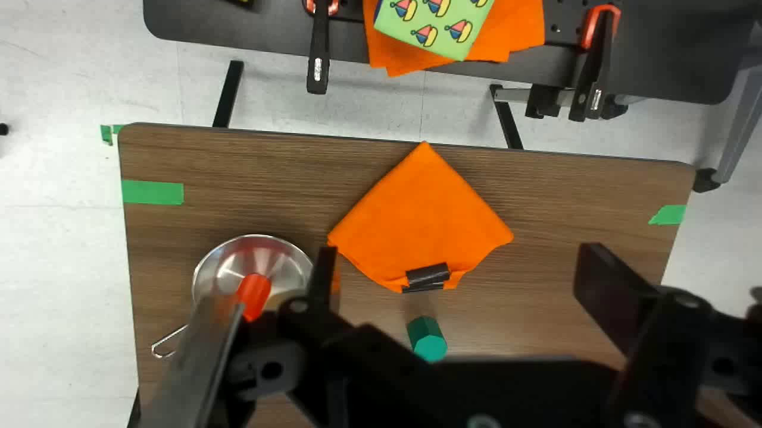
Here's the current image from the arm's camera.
Suppose the green cylinder at (427, 339) gets towed away from the red sauce bottle at (254, 292). Which side of the green cylinder at (427, 339) is at the back, right or left?
Options: right | left
left

On which side should I place a label so it stays clear of the red sauce bottle at (254, 292), right or left?
Options: left | right
right

